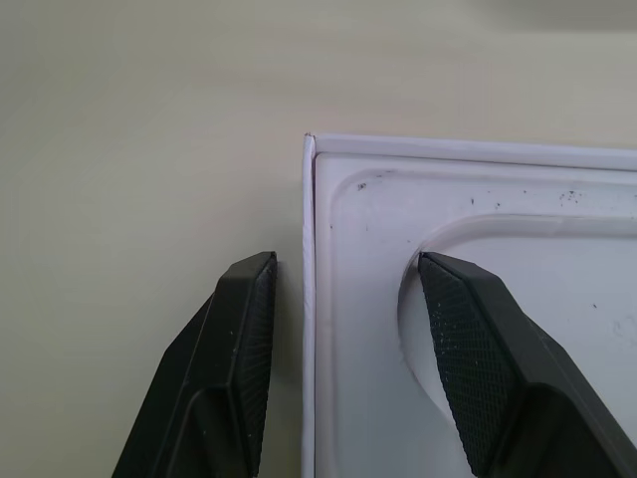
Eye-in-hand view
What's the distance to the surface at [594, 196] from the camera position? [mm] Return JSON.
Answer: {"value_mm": 113}
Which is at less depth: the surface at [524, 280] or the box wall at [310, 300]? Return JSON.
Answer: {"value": "box wall at [310, 300]"}
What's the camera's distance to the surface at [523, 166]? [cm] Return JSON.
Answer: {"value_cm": 11.3}
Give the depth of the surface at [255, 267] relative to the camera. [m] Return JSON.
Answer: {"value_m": 0.085}
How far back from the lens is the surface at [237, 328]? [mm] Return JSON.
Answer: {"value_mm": 67}
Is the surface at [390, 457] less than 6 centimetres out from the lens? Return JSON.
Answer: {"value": false}
